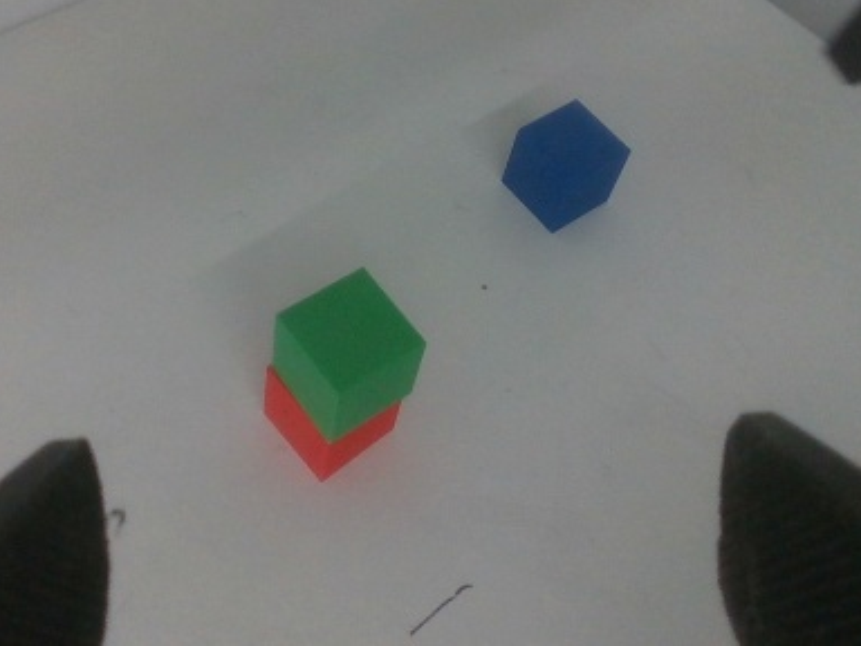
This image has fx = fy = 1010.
<question>Which direction and how far sideways to align the fingertips with the green cube? Reply in plain English.</question>
<answer>Estimate: 2.0 centimetres to the left.</answer>
